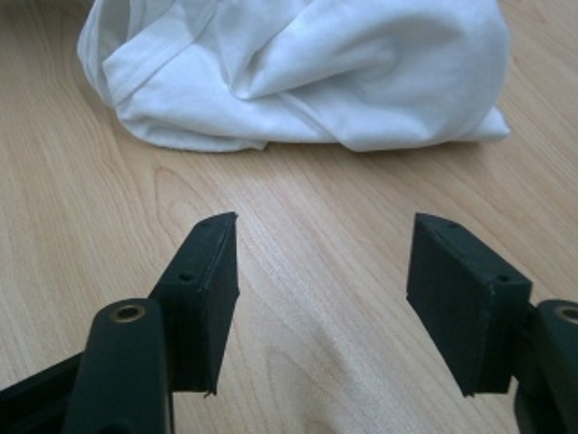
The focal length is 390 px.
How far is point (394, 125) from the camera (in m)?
0.184
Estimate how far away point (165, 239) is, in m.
0.169
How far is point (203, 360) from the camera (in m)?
0.074
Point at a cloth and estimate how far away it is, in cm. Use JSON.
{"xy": [223, 75], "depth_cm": 18.3}
